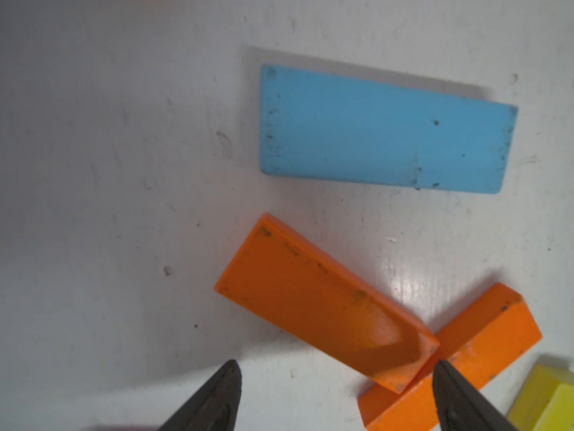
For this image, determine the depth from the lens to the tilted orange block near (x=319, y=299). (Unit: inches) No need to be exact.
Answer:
3in
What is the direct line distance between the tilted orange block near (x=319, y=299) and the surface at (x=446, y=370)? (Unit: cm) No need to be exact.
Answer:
5cm
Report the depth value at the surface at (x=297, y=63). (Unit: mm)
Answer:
84mm
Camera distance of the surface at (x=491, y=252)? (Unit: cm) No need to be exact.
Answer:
10cm
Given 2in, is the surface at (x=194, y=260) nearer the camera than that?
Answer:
Nope
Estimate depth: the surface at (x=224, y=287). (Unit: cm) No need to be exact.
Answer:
9cm
